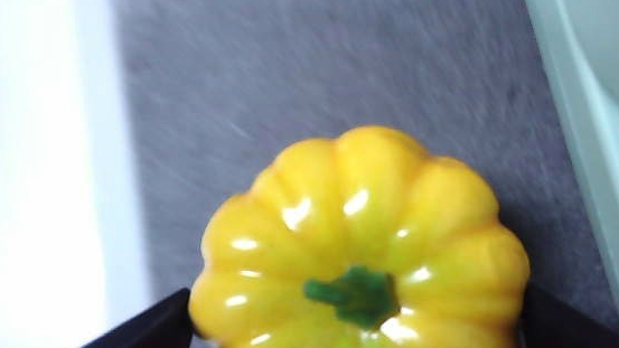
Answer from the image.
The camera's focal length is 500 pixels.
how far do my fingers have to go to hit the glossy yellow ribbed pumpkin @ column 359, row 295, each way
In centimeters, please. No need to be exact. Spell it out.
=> Zero centimetres to the left, two centimetres up and two centimetres back
